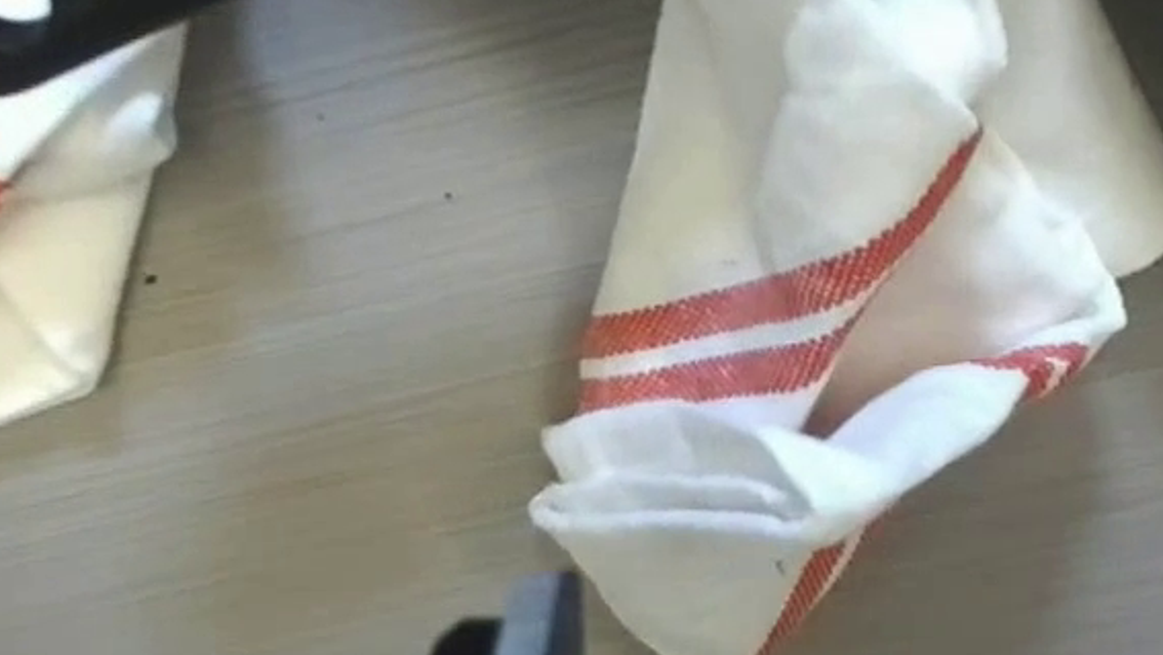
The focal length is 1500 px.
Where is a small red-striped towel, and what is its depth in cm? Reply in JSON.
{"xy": [807, 210], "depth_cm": 27.3}
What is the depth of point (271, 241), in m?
0.345
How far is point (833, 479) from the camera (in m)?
0.283
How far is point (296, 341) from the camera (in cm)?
35.8
